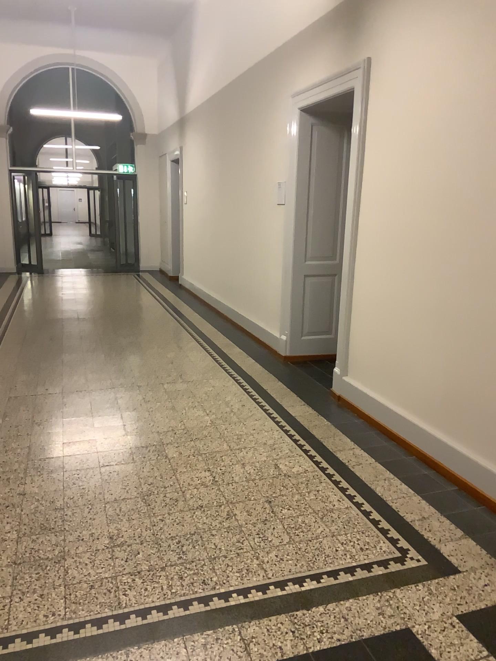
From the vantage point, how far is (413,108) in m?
3.34

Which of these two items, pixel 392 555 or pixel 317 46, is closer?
pixel 392 555

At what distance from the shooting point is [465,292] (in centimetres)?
299

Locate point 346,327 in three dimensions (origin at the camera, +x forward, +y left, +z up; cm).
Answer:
(425, -77, -4)

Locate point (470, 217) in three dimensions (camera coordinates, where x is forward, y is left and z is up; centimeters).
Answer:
(292, -119, 57)

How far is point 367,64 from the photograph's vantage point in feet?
12.5

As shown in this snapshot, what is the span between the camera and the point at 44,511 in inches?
107

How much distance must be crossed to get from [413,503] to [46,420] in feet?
8.19

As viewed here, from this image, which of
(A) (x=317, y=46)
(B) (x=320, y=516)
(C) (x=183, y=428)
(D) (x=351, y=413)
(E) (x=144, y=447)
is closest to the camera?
(B) (x=320, y=516)

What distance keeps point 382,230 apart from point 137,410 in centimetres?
218

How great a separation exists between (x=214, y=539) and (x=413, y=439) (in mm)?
1575

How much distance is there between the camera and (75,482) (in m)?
3.00

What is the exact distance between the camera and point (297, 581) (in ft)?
7.38

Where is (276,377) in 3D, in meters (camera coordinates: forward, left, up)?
(4.95, -0.27, -0.48)

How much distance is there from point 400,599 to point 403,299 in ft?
6.24

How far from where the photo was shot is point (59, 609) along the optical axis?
2082mm

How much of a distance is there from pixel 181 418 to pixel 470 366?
6.49ft

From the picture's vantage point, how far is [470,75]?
114 inches

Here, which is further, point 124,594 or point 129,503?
point 129,503

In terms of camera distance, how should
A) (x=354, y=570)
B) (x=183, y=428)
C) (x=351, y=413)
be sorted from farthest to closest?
1. (x=351, y=413)
2. (x=183, y=428)
3. (x=354, y=570)

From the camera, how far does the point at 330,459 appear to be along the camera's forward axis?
131 inches

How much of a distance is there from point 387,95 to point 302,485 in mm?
2532

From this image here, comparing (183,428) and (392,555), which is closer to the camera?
(392,555)
